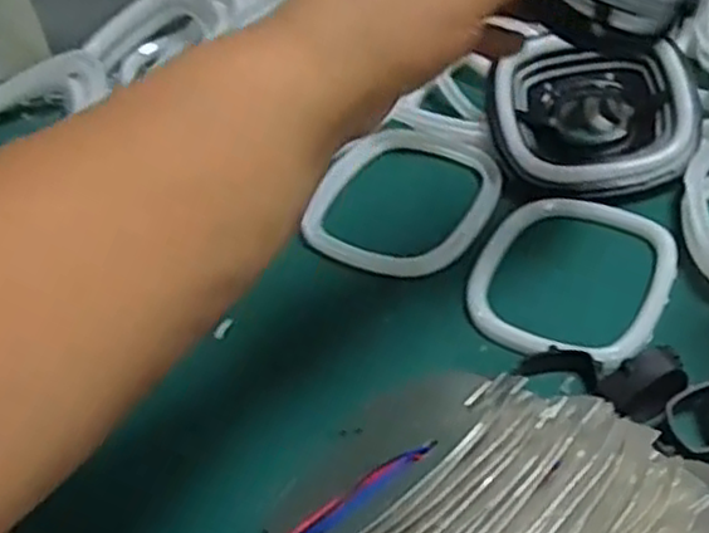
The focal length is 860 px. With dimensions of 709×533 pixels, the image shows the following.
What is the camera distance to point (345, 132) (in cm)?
34.3

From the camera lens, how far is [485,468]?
0.35m

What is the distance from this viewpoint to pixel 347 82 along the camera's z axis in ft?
1.05

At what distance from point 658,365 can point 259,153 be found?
238mm

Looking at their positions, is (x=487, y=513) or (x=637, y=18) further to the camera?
(x=637, y=18)

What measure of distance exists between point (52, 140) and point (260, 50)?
2.95 inches

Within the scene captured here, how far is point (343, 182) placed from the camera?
2.012ft

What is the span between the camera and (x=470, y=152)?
608 mm

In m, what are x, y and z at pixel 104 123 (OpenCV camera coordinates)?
(-0.081, -0.047, 0.308)

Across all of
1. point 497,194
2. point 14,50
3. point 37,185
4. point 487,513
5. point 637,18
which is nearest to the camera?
point 37,185

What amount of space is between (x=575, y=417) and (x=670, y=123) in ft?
0.98

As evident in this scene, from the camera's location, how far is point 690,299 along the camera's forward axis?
510 mm

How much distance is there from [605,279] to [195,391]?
0.25m

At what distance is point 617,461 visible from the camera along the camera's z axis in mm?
343

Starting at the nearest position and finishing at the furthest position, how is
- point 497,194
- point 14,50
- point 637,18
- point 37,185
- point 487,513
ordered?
1. point 37,185
2. point 487,513
3. point 637,18
4. point 497,194
5. point 14,50

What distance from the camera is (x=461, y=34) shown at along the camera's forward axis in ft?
1.08

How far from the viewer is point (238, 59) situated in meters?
0.31

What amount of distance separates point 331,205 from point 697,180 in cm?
24.4

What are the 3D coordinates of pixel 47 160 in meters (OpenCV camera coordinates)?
(-0.098, -0.033, 0.300)

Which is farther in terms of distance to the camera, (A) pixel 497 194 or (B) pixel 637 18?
(A) pixel 497 194

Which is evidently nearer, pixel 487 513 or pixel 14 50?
pixel 487 513

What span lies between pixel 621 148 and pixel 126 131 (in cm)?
39.5

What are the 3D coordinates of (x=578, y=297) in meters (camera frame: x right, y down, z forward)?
(0.138, 0.019, 0.514)
